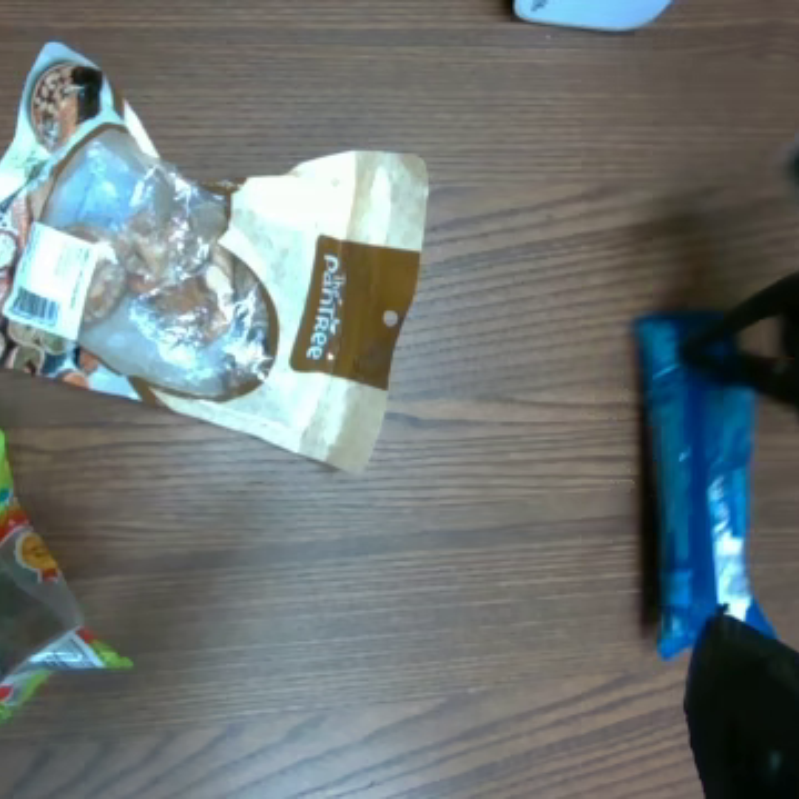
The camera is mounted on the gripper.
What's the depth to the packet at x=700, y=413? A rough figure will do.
15 in
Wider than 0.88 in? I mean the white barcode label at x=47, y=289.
Yes
